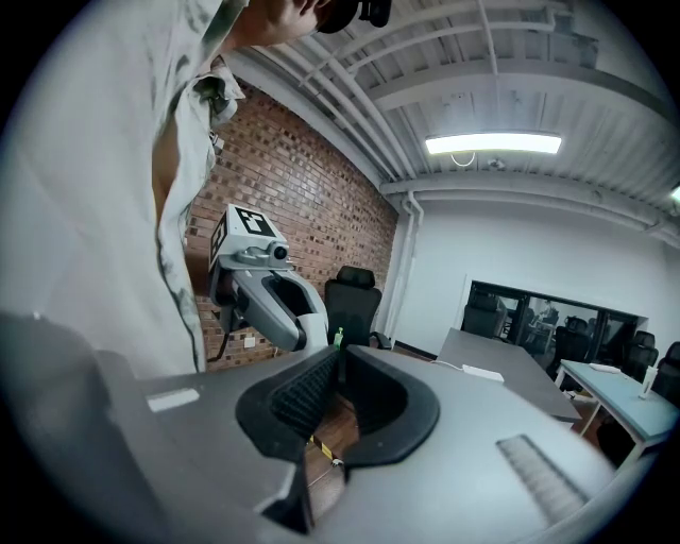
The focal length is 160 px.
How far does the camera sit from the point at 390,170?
5.955 ft

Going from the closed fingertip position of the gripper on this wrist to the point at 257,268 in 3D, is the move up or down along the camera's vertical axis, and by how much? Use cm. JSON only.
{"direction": "up", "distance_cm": 5.4}

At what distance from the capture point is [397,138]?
1.529 meters

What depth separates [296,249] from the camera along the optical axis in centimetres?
127.0

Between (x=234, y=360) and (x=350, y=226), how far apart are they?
1638mm

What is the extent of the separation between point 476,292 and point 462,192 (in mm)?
1306

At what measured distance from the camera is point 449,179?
58.43 inches

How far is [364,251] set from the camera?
2002 mm

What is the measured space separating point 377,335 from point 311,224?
1032 mm

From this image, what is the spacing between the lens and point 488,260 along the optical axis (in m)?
1.653

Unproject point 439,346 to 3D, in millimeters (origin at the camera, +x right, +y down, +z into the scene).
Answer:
(1346, 1068, 1868)

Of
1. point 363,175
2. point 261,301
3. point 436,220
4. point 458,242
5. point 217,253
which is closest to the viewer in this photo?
point 261,301

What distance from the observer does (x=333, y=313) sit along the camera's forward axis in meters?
1.264

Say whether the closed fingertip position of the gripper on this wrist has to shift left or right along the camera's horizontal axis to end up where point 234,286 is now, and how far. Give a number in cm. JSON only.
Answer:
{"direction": "left", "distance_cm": 9.9}

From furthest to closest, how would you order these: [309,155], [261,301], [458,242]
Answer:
[458,242]
[309,155]
[261,301]

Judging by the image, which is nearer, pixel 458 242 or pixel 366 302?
pixel 366 302

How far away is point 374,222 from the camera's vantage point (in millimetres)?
2061

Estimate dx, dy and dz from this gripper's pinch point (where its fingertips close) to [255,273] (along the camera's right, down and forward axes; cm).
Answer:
(-8.7, -4.8, 5.7)

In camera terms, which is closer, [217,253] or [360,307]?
[217,253]

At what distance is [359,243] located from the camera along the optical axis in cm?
189.1

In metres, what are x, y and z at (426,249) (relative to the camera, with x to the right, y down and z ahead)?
(1.263, -0.294, 2.193)

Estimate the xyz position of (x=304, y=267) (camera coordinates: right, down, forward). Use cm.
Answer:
(-31.4, -1.6, 135.7)

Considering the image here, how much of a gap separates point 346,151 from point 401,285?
1.838 m

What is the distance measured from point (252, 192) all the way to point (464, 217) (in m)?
2.563

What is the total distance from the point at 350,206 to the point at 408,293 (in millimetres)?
1502

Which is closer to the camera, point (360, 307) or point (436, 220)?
point (360, 307)

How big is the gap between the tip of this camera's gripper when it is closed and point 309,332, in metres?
0.026
